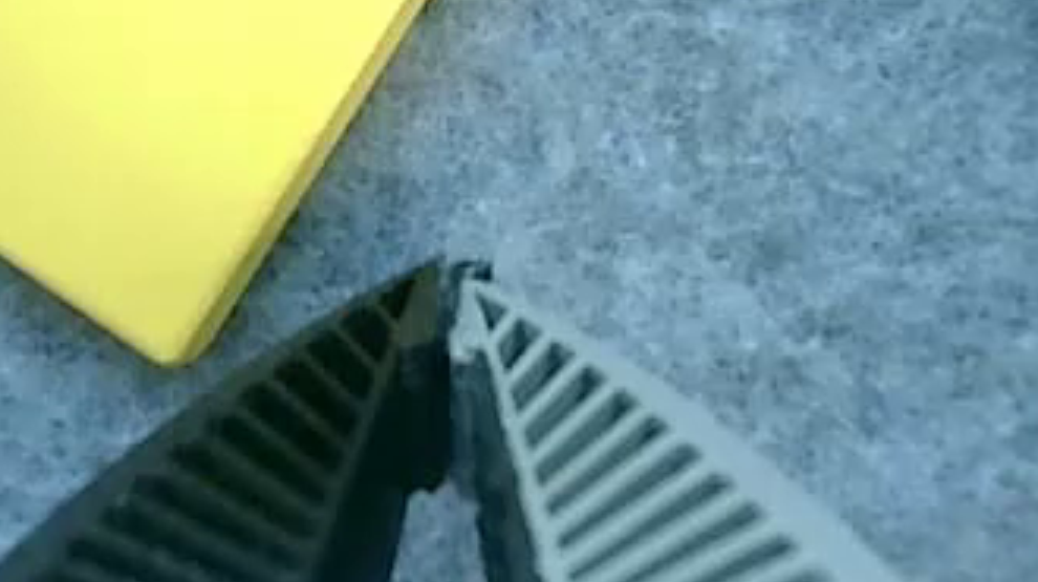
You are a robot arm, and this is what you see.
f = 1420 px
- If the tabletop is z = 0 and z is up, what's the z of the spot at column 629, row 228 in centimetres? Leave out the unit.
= 0.0
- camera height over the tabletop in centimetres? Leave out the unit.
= 12.8
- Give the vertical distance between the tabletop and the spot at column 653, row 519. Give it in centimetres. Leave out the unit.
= 3.7
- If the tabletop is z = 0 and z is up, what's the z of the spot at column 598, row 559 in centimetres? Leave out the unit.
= 4.1
